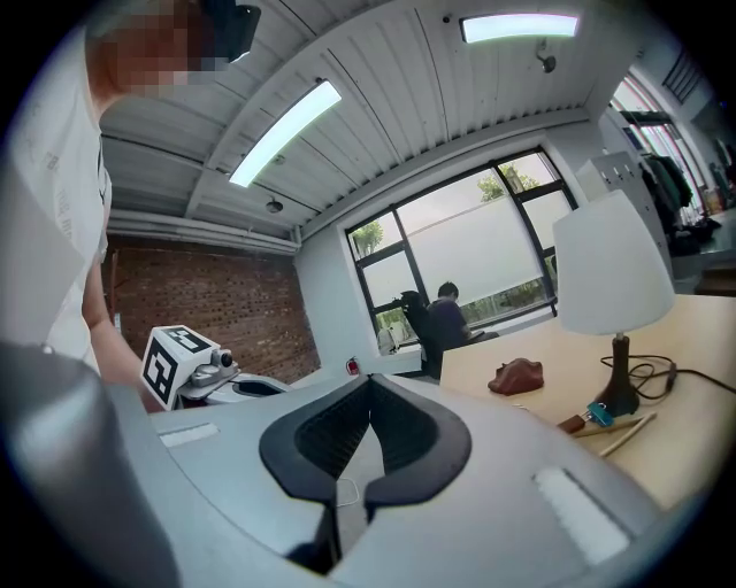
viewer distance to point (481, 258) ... 2.11 m
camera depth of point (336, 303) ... 2.82 m
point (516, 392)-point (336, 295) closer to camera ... point (516, 392)
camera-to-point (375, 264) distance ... 2.78 m
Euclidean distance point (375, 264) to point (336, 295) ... 0.82 m
